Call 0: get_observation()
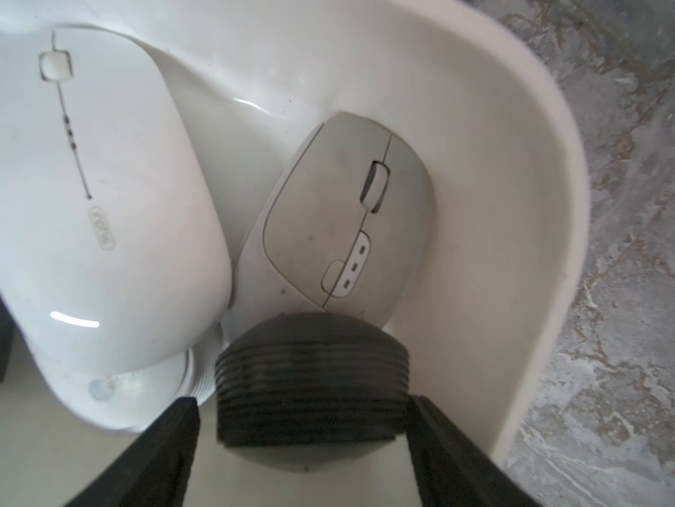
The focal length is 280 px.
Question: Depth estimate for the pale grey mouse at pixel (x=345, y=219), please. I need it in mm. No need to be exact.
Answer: Roughly 95 millimeters.

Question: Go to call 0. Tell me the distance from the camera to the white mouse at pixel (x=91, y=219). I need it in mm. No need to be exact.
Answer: Roughly 66 millimeters.

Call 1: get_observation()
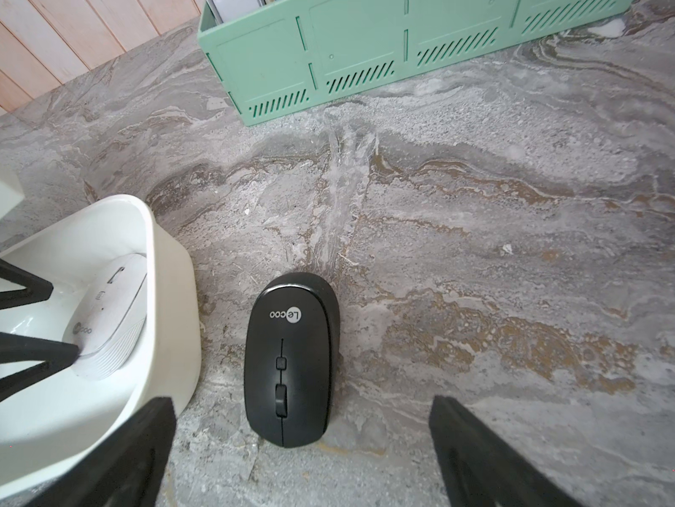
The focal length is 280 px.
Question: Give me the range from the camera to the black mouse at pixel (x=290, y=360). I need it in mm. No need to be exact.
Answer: Roughly 167 millimeters.

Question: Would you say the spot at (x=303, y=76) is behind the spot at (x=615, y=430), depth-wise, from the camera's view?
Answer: Yes.

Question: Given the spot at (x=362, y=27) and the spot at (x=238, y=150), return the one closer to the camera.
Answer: The spot at (x=362, y=27).

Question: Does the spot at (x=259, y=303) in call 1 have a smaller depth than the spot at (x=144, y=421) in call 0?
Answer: No.

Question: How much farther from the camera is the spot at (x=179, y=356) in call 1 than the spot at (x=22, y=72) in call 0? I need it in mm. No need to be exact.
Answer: 100 millimeters.

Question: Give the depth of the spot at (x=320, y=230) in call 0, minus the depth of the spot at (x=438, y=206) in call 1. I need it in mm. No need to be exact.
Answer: -124 millimeters.

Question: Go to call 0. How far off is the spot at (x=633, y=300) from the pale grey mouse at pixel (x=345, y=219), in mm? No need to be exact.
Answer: Roughly 181 millimeters.

